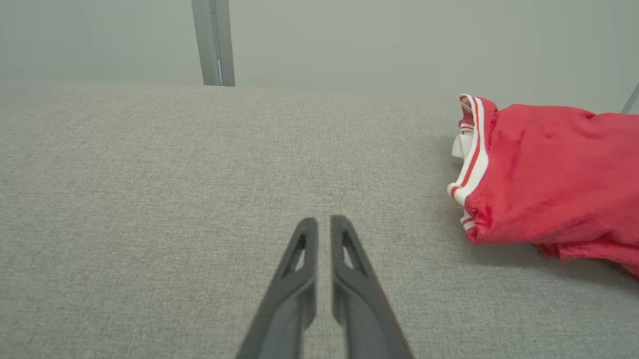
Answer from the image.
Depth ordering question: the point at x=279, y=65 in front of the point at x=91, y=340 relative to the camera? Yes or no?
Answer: No
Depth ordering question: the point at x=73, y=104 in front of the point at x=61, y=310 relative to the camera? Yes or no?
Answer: No
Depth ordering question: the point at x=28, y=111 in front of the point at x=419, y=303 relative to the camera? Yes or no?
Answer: No
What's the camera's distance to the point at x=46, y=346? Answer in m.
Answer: About 0.165m from the camera.
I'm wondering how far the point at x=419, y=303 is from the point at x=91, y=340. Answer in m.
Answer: It comes to 0.185m.
